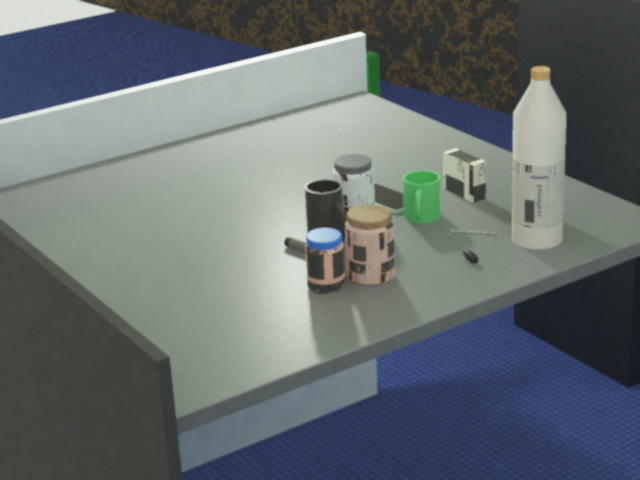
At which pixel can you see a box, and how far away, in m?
[464, 175], 2.604 m

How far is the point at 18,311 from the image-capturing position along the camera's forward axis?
7.776ft

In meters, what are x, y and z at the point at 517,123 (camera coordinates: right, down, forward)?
(0.332, -0.196, 2.341)

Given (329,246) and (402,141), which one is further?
(402,141)

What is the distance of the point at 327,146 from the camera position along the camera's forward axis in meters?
2.904

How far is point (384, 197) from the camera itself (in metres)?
2.627

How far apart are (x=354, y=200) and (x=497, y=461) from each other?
102.2 centimetres

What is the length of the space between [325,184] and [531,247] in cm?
37.6

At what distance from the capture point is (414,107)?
551.7cm

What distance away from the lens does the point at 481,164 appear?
8.473ft

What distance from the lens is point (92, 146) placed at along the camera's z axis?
2867mm

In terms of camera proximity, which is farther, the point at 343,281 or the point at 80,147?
the point at 80,147

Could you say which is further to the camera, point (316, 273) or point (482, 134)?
point (482, 134)

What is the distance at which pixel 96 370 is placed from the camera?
2122 millimetres

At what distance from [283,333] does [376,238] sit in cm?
23.0

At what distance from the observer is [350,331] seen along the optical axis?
2.175 m

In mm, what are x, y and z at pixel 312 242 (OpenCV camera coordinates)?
(-12, 4, 2258)

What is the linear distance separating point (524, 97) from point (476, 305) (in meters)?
0.368
